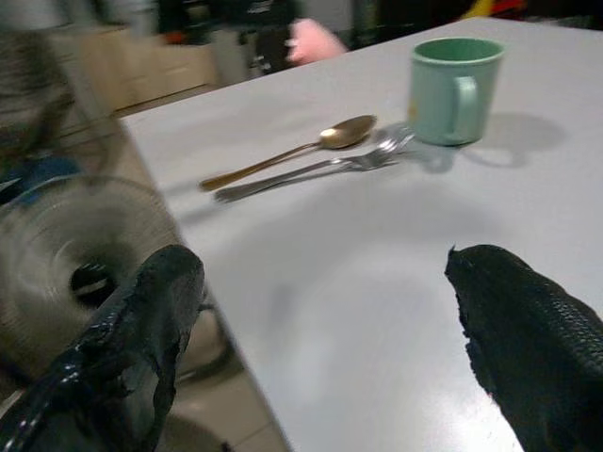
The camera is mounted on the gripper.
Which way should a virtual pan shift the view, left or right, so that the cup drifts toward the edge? left
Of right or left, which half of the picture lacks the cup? left
